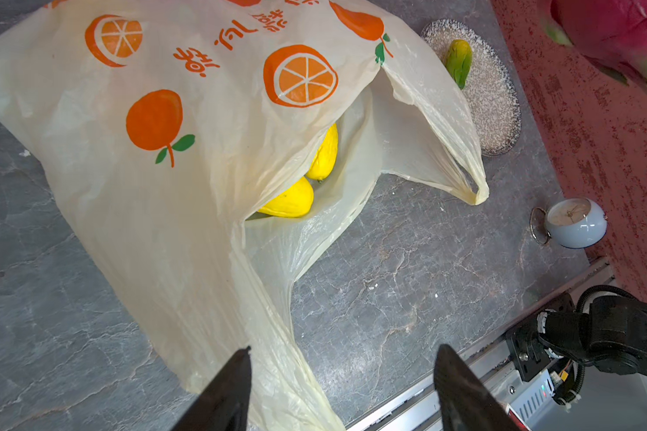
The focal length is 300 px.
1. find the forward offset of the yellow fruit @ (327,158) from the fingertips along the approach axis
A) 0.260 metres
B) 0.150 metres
A
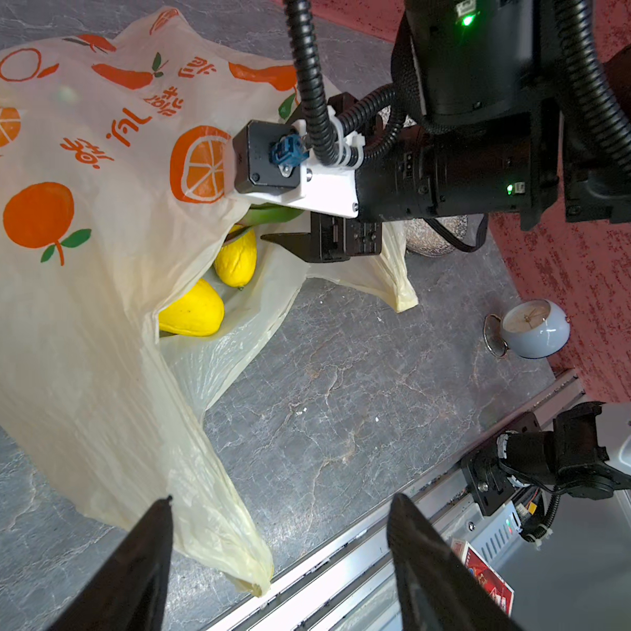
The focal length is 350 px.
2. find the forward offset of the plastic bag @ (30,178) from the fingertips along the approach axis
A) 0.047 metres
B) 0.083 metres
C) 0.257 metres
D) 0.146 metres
D
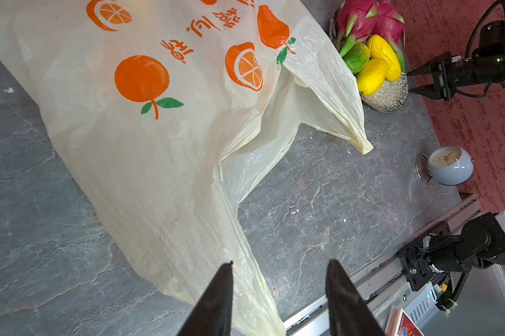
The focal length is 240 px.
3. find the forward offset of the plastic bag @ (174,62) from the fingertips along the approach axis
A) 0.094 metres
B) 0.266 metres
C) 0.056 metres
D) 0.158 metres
D
